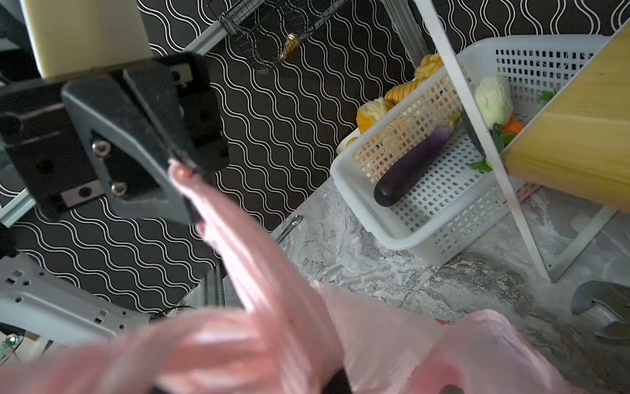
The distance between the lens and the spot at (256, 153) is 71.4 cm.
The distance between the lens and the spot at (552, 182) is 21.3 cm.
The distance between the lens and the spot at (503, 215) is 38.5 cm.
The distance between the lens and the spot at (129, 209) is 14.3 cm.
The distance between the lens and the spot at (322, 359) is 7.9 cm.
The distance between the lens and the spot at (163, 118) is 12.4 cm.
